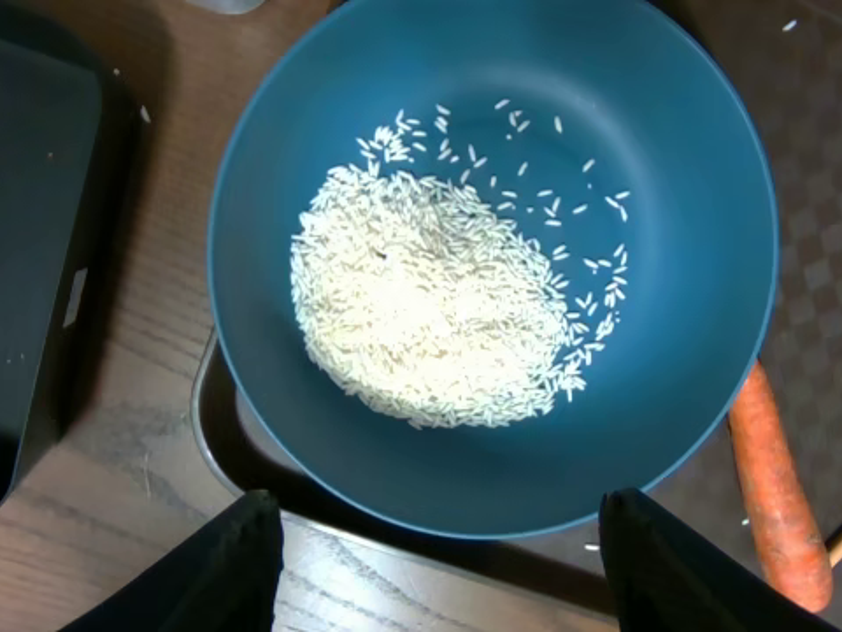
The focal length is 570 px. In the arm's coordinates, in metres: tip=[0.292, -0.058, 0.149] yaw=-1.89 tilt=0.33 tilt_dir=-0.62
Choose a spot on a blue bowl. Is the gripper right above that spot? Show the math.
Blue bowl: at (592, 62)
Where the gripper would land: (404, 348)
Error right in the image ≈ 0.070 m
Error up in the image ≈ 0.113 m
Image right, in the arm's axes = (cos(yaw), sin(yaw)) = (cos(-1.89), sin(-1.89)) = (-0.314, -0.949)
Image up, in the arm's axes = (-sin(yaw), cos(yaw)) = (0.949, -0.314)
Move = error right * image right + error up * image up = 0.070 * (-0.314, -0.949) + 0.113 * (0.949, -0.314) = (0.085, -0.102) m
New position = tip + move = (0.292, -0.058) + (0.085, -0.102) = (0.377, -0.160) m
Length of the move = sqrt(0.085^2 + (-0.102)^2) = 0.133 m
Lined up (within 0.02 m)? 0.133 >= 0.02, so no
